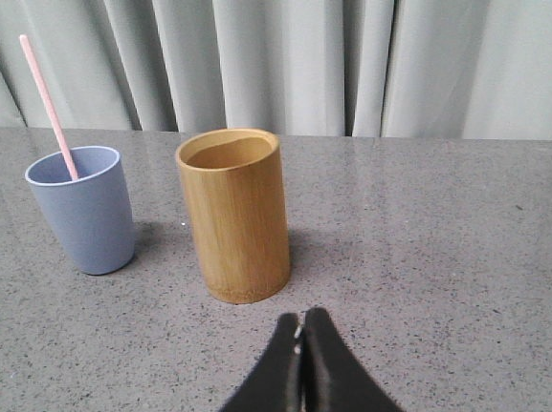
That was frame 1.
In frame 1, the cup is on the left.
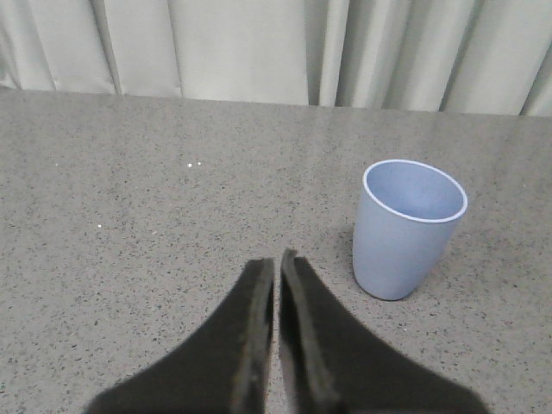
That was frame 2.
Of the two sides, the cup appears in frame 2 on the right.
